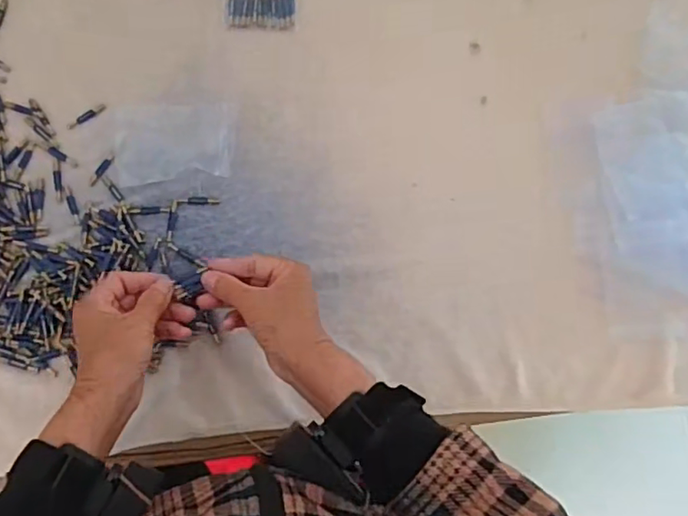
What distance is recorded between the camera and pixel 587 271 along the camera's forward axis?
608mm

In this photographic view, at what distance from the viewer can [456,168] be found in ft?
1.974

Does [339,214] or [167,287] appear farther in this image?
[339,214]

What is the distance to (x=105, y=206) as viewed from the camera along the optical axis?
51.2 cm

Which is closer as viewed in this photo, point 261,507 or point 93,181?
point 261,507

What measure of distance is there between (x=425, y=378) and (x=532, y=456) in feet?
5.630

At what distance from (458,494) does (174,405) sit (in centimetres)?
26.6

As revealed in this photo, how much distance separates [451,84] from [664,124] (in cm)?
22.3

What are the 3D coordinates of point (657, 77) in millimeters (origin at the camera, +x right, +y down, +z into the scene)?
(323, -189, 630)

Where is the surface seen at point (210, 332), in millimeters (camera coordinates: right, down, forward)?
(-127, 70, 530)

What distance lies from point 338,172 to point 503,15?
246 mm

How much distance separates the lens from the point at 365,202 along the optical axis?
580mm

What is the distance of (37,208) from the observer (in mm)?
497

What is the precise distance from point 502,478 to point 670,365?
34.8 centimetres

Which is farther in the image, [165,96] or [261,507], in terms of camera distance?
[165,96]

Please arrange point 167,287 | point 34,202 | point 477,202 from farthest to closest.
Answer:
point 477,202 → point 34,202 → point 167,287

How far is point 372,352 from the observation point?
56.6 centimetres

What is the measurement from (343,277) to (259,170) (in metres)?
0.134

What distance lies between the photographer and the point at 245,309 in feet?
1.456

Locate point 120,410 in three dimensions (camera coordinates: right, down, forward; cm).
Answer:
(-15.9, 10.8, 39.6)

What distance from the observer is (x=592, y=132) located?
0.609 m

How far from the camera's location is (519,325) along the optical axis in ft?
1.956

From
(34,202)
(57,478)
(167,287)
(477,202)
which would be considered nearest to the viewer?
(57,478)
